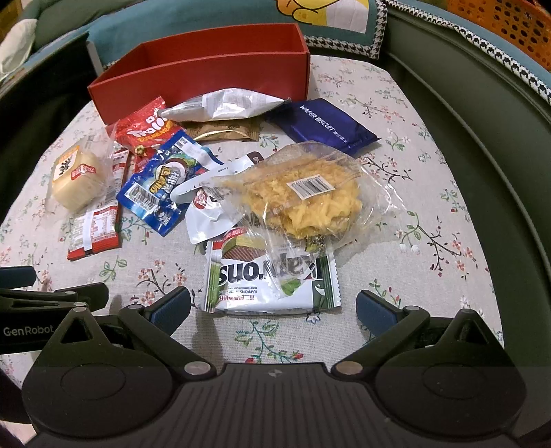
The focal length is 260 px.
1. For my depth test, please say which of the green wafer packet near <272, 279> and the gold packet near <224, 133> is the farther object.
The gold packet.
2. So how far away from us is the wrapped round bun near <78, 181> in this picture?
Maybe 17.2 cm.
3. How far does pixel <283, 313> lie from the point of view of this shot?
15.6 cm from the camera.
4. Next: the empty red box near <207, 76> or the blue packet near <162, 186>, which is closer to the camera?
That's the blue packet.
5. How far back from the lens is the silver bag near <224, 105>?
It's roughly 23.9 cm from the lens.
6. what's the real distance the green wafer packet near <272, 279> to the blue packet near <162, 186>
About 12.5 cm, straight-line.
7. Which is closer to the camera if you compare the dark blue wafer biscuit pack near <327, 128> and pixel <419, 305>?
Pixel <419, 305> is closer to the camera.
8. Find the depth of pixel <134, 339>.
6.9 cm, roughly.
